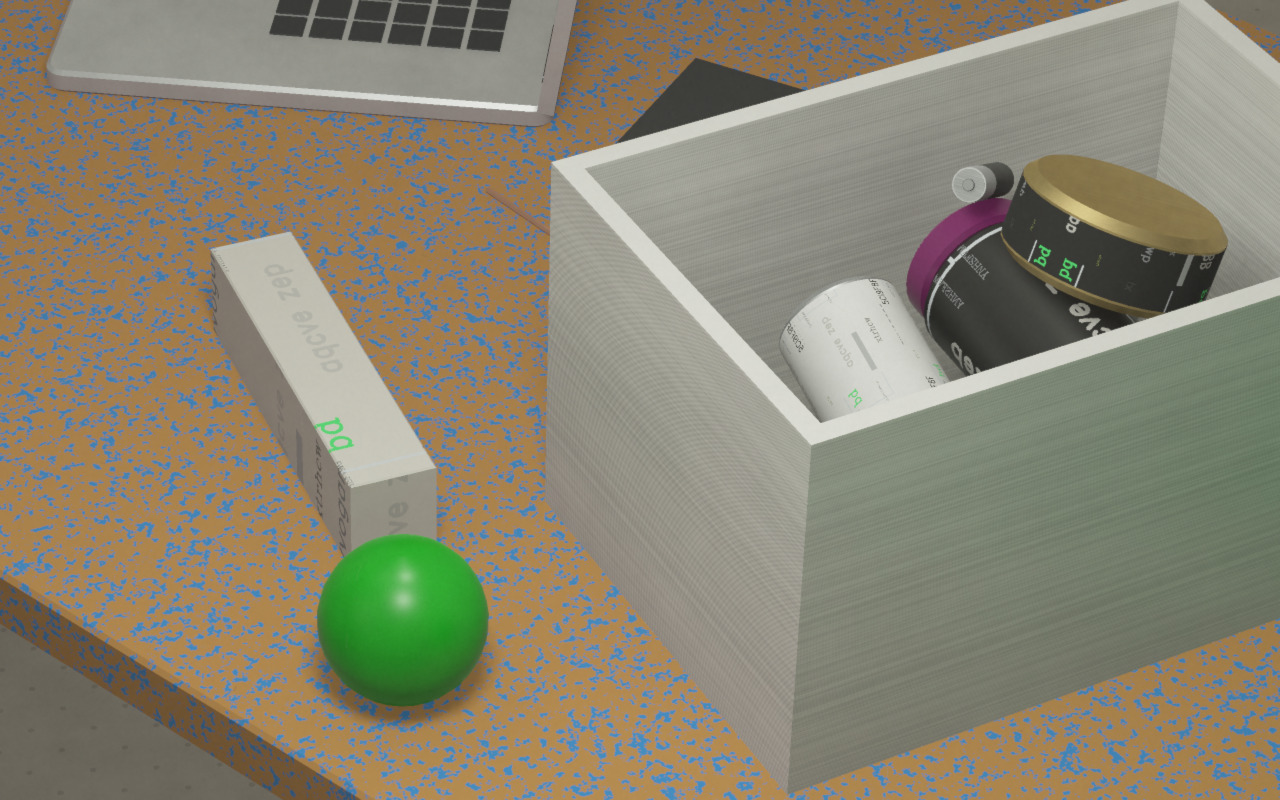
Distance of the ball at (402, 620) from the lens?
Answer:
1.56 meters
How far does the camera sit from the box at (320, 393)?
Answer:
1.69 meters
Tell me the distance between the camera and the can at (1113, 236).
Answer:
1.57 meters
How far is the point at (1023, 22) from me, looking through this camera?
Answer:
2.01 meters
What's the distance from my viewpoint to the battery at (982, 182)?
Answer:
1.63 meters
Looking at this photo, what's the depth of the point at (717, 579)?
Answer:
1.57 meters
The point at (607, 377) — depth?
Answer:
1.61 meters
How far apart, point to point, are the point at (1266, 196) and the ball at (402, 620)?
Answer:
0.41 meters
